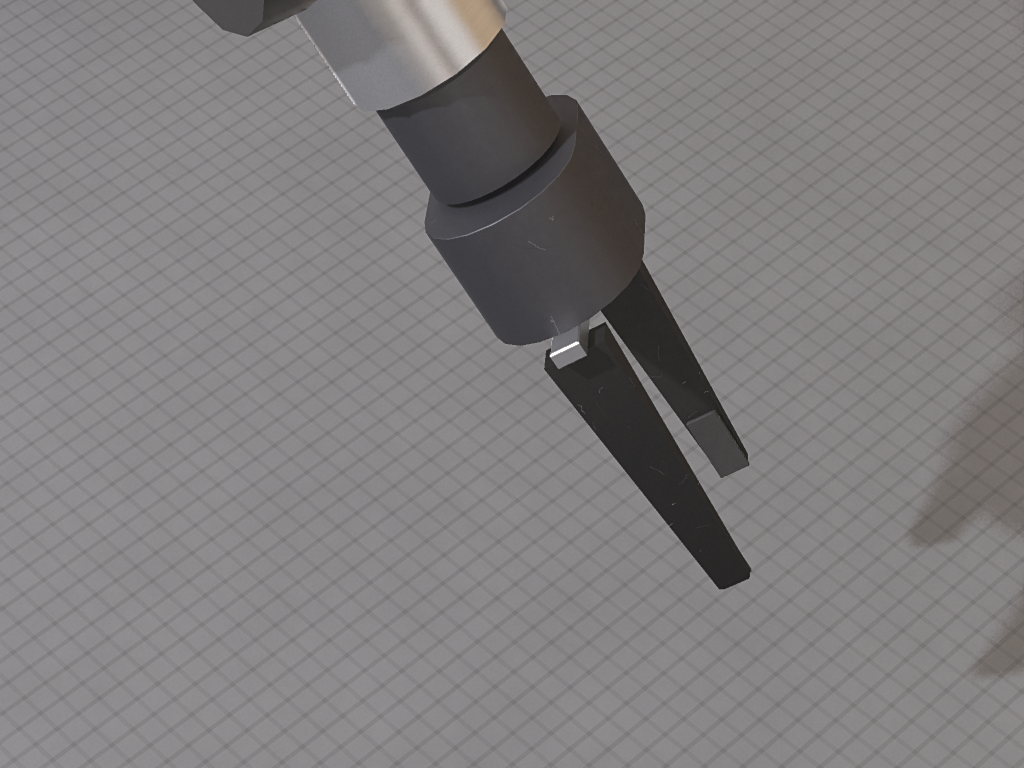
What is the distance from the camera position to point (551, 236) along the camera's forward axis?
0.873 meters

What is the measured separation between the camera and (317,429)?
1.110 metres

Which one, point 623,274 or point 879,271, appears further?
point 879,271

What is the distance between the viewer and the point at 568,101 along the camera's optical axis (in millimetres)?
915

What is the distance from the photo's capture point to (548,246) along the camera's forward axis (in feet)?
2.866

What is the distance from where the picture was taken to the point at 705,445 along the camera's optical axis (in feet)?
3.253

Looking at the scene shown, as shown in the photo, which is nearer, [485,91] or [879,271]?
[485,91]

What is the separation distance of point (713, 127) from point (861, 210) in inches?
3.16

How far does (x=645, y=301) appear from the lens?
964mm

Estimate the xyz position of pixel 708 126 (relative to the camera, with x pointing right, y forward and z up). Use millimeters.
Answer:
(86, 1230, 113)

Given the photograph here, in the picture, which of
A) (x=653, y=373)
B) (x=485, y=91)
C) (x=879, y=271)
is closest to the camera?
(x=485, y=91)

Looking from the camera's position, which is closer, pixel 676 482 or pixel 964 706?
pixel 676 482

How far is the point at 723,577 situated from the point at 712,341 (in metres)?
0.222

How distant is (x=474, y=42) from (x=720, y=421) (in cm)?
19.2

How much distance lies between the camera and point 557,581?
3.468 feet

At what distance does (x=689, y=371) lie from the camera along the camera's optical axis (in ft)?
3.208

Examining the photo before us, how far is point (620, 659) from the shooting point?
1.032 meters

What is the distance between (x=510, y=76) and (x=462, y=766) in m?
0.265

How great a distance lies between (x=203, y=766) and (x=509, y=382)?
216 mm

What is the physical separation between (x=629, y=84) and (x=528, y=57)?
0.160 ft

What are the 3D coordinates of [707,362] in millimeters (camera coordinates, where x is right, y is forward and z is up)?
(79, 1133, 9)

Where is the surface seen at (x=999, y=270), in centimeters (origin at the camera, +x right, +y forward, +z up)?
(20.3, 116.8, 4.7)

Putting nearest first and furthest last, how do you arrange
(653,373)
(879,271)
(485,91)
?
(485,91)
(653,373)
(879,271)
